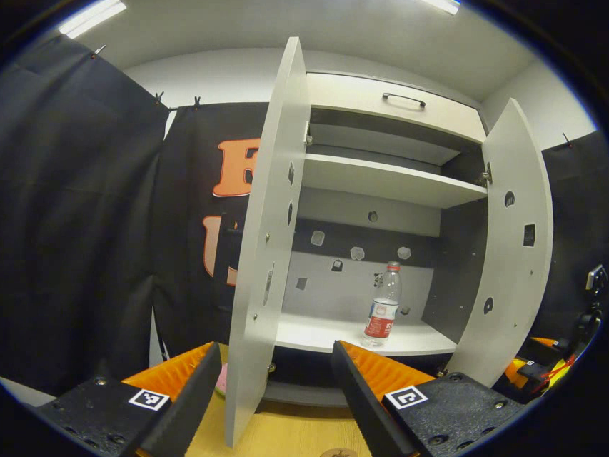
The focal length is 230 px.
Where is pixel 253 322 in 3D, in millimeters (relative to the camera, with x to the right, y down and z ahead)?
(-54, 116, 224)

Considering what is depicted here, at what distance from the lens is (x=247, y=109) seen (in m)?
0.99

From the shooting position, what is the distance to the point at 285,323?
0.56 meters

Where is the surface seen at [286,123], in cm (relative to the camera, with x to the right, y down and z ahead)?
(-1.8, -14.7, 25.4)

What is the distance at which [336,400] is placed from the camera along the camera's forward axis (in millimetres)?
441

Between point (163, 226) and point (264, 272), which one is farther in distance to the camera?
point (163, 226)

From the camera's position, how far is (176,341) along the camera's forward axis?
31.81 inches

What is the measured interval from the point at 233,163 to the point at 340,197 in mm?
507

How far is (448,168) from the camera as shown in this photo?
64.7cm

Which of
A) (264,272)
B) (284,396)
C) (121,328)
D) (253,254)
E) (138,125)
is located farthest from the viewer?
(138,125)

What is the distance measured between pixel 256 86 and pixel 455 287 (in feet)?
4.58

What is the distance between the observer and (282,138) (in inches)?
9.60

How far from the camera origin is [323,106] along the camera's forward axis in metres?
0.49

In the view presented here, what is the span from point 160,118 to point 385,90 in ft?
3.56

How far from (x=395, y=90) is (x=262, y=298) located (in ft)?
2.10

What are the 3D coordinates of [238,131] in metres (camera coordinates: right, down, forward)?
(-0.300, -0.525, 0.961)

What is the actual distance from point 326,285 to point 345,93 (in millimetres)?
653

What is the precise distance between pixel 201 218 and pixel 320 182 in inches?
21.29

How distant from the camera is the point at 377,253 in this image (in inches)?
28.66

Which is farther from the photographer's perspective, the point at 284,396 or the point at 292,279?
the point at 292,279

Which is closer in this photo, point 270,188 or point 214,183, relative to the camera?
point 270,188

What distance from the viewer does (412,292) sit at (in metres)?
0.71

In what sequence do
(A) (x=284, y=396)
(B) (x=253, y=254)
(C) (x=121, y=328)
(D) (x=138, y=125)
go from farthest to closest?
(D) (x=138, y=125) > (C) (x=121, y=328) > (A) (x=284, y=396) > (B) (x=253, y=254)
